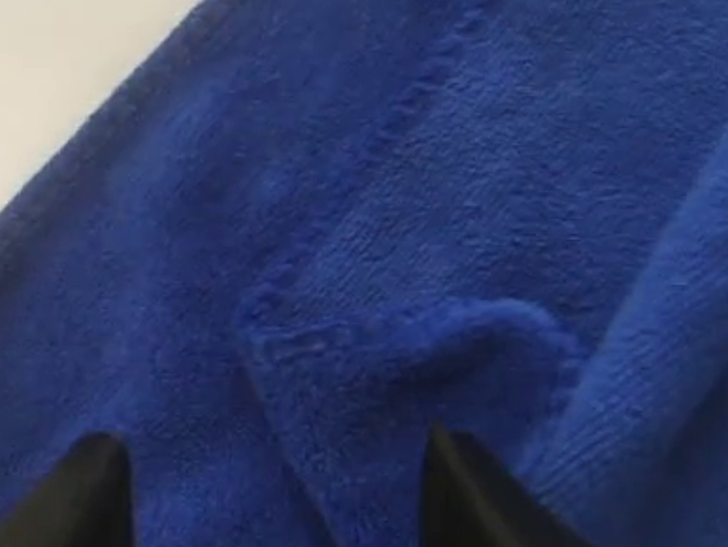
Input: Gripper needs to go left or right to reach the deep blue terry cloth towel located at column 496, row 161?
(a) right
(b) left
Output: a
Input: how far is the deep blue terry cloth towel off the gripper line vertically in the hand cam
(a) up by 3.1 cm
(b) down by 3.1 cm
Output: a
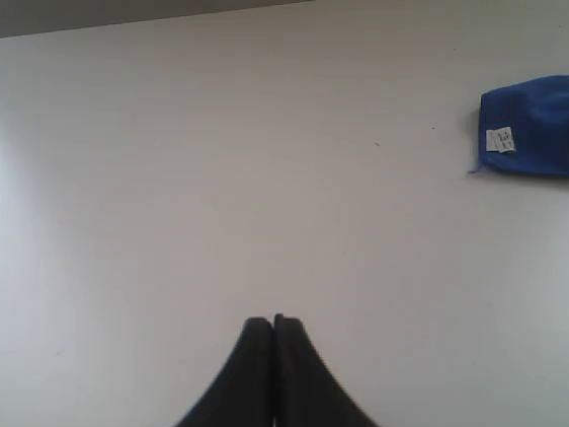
Input: Gripper needs to go left or right to reach the deep blue terry cloth towel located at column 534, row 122?
(a) left
(b) right
Output: b
Input: how far is the deep blue terry cloth towel off the gripper line vertically in the hand cam
Output: Up by 0.9 cm.
